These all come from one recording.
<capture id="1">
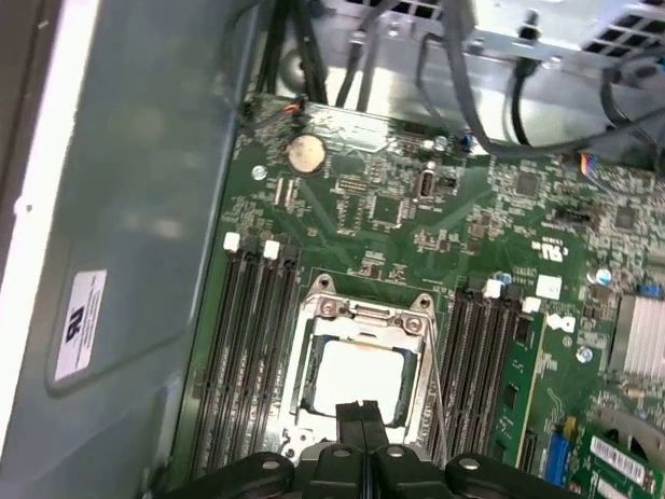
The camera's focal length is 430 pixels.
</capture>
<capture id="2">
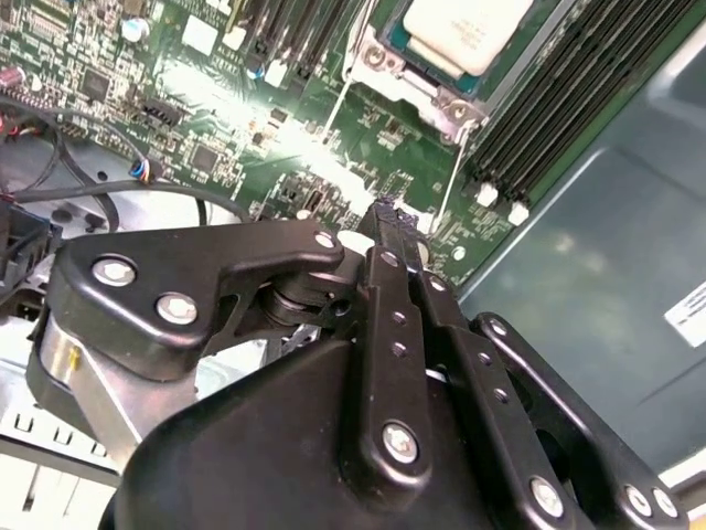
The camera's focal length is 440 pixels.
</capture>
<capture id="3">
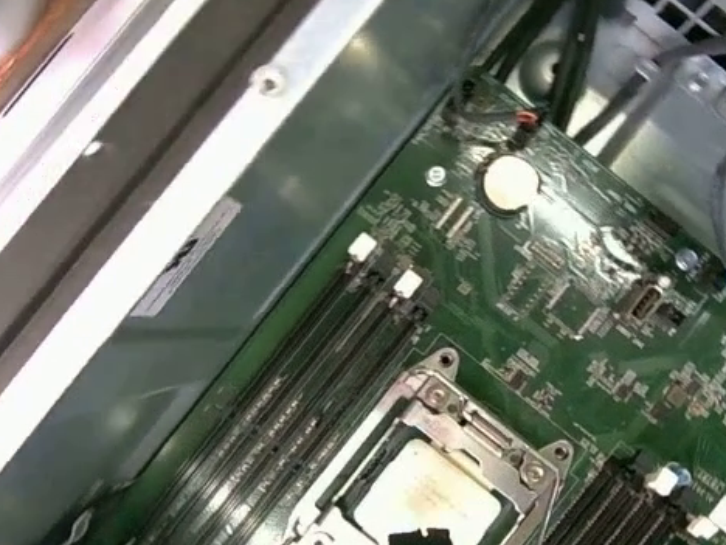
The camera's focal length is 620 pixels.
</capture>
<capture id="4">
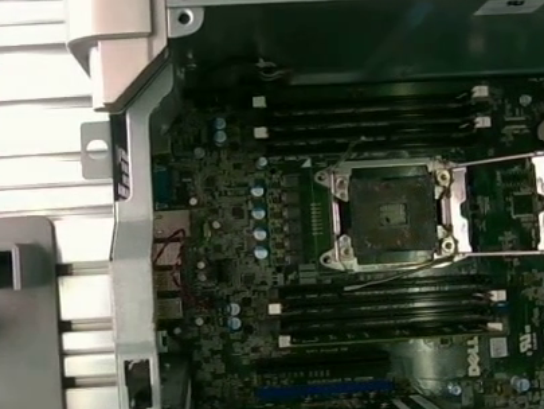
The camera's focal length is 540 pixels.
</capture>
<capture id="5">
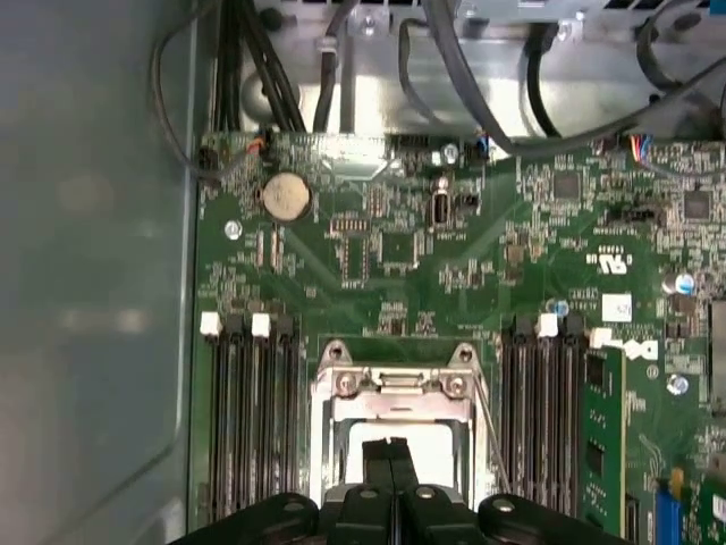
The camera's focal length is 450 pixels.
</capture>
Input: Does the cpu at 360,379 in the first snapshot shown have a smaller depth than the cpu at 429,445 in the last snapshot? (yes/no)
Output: no
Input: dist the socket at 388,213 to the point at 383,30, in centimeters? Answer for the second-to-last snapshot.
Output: 13.5 cm
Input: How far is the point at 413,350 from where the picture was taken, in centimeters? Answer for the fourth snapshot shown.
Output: 36.8 cm
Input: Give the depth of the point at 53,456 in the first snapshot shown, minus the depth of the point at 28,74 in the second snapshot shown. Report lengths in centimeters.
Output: -8.4 cm
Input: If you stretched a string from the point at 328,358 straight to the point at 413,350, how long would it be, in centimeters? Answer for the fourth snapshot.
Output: 5.8 cm
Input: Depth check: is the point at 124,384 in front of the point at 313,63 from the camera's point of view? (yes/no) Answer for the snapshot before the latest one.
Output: yes
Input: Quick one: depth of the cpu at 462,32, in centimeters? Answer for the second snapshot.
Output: 18.4 cm
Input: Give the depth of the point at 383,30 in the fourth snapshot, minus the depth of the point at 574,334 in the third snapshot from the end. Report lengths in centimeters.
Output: 4.6 cm
